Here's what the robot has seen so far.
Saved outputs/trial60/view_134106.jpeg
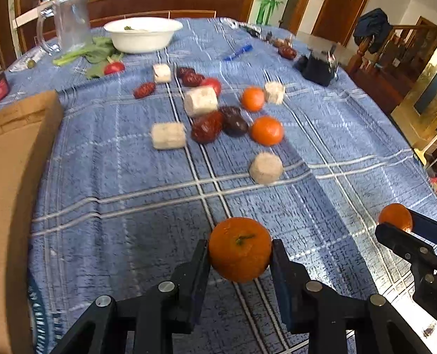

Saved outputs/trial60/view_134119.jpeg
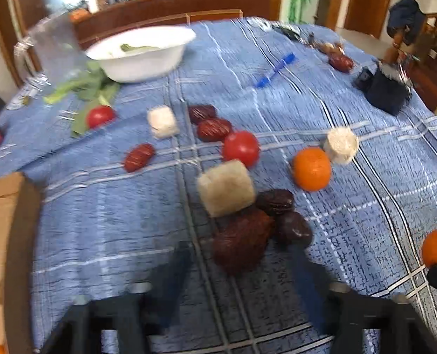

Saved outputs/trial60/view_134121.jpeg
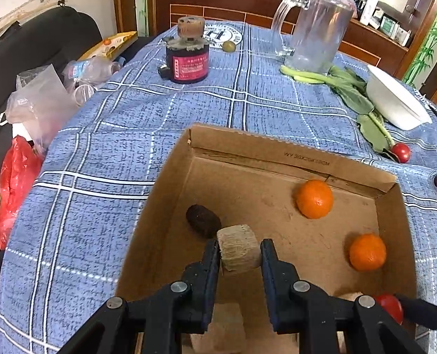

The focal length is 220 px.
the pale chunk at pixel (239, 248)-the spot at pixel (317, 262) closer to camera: The pale chunk at pixel (239, 248).
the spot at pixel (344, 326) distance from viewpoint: 5.4 centimeters.
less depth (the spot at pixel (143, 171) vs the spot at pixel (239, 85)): The spot at pixel (143, 171).
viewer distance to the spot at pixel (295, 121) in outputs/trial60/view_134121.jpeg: 23.8 centimeters.
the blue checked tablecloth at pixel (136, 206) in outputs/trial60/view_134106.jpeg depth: 17.0 centimeters.
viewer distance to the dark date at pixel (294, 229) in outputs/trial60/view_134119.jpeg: 11.9 centimeters.
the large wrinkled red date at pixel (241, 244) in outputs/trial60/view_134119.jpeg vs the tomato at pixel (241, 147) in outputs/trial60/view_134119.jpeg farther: The tomato.
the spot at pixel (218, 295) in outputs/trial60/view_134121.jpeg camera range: 13.2 centimeters.
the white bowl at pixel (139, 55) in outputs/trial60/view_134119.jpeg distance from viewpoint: 21.2 centimeters.
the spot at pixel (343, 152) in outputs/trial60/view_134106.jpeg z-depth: 24.1 centimeters.
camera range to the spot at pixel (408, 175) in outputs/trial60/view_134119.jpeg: 15.3 centimeters.
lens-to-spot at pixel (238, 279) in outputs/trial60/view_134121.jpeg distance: 13.8 centimeters.
